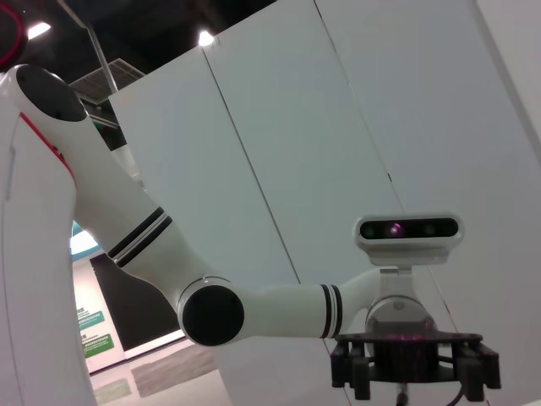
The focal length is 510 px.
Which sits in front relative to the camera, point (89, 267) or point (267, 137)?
point (267, 137)

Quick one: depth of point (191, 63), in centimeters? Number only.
148

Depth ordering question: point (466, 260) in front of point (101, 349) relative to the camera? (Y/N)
Y

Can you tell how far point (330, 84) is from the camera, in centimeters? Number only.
137

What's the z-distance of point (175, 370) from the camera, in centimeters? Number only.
438

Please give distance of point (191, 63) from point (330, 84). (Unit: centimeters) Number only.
42

